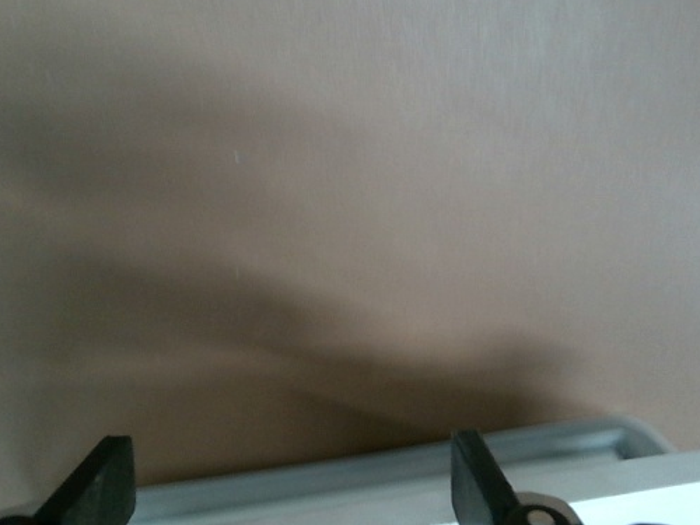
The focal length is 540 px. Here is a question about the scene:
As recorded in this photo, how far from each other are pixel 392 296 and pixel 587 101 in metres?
0.102

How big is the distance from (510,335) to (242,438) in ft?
0.402

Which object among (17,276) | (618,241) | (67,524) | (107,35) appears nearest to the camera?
(67,524)

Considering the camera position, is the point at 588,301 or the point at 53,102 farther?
the point at 588,301

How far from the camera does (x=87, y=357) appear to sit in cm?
21.5

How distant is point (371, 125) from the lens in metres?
0.192

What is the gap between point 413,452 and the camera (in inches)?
9.45

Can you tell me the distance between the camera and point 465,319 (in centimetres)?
22.6

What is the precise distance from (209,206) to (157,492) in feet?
0.414

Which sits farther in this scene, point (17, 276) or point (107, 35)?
point (17, 276)

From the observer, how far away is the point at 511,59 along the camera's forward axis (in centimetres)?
18.9

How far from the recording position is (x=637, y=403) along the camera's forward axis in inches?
9.89

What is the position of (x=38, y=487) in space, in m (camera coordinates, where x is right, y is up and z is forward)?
(-0.137, -0.099, 0.236)

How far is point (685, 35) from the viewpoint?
19.2 cm

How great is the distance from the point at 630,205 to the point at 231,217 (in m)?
0.154

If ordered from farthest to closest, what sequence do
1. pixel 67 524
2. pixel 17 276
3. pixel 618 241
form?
pixel 618 241, pixel 17 276, pixel 67 524

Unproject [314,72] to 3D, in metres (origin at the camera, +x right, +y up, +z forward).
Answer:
(-0.012, 0.065, 0.183)

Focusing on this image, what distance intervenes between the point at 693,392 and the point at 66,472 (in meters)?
0.282

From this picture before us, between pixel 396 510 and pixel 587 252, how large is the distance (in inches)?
4.89

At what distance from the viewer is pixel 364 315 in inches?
8.68

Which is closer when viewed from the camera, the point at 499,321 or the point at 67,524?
the point at 67,524

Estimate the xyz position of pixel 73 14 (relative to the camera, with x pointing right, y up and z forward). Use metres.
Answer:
(-0.090, 0.080, 0.169)

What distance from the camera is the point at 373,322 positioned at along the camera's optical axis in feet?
0.728
